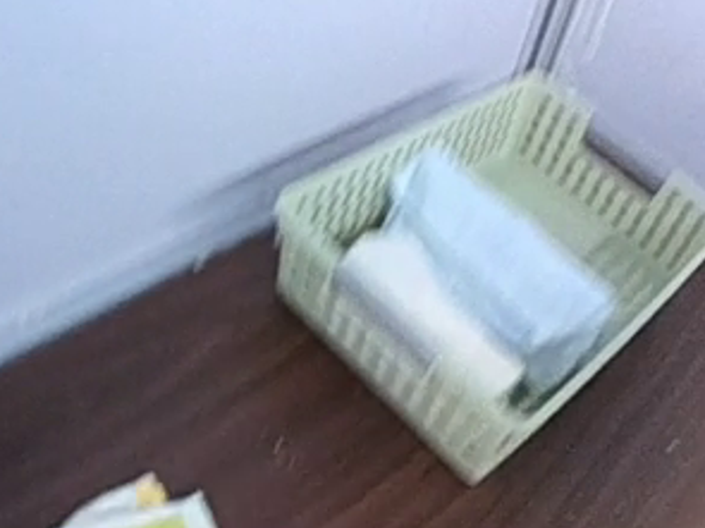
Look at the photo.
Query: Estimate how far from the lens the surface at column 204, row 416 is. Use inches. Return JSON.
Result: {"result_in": 18.6}
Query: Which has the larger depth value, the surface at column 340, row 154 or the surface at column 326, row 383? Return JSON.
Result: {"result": "surface at column 340, row 154"}
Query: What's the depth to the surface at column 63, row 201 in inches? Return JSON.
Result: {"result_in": 18.5}
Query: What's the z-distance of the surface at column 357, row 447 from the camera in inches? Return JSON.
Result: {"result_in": 18.9}
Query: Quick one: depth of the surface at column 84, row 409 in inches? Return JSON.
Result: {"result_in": 18.0}
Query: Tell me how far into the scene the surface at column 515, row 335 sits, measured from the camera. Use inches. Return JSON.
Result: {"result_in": 19.6}
